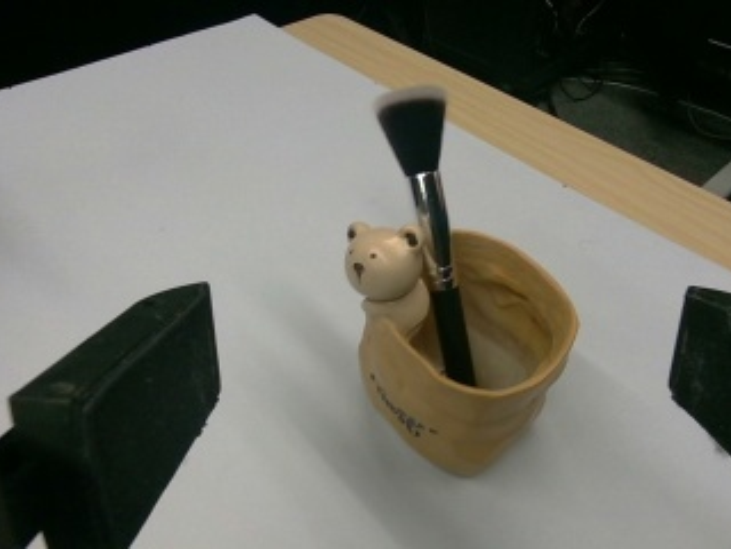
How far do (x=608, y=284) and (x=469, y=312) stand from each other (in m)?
0.11

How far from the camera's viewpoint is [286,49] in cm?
49.2

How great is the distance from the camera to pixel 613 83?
1717 mm

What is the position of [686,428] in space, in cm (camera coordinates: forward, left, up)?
(22.0, -15.0, -7.2)

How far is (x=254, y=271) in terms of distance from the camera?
0.979 feet

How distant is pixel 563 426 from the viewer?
224mm

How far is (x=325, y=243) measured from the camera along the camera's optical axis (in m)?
0.31

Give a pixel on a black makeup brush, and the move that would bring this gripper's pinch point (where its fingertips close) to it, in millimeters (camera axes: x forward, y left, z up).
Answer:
(435,245), offset (57, -7, 16)

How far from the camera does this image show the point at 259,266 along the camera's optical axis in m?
0.30

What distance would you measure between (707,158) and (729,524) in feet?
5.16

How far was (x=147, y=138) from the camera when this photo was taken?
0.39 m

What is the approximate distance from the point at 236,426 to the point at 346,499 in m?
0.06

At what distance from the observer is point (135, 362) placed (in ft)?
0.22

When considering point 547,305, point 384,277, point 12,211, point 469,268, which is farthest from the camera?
point 12,211

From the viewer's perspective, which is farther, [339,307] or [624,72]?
[624,72]

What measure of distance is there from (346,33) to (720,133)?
4.881 ft

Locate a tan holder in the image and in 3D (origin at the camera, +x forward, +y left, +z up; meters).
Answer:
[469, 428], at (0.172, -0.037, -0.054)

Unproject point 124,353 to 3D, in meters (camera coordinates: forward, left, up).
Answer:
(0.067, 0.031, -0.010)

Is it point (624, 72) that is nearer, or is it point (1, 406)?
point (1, 406)
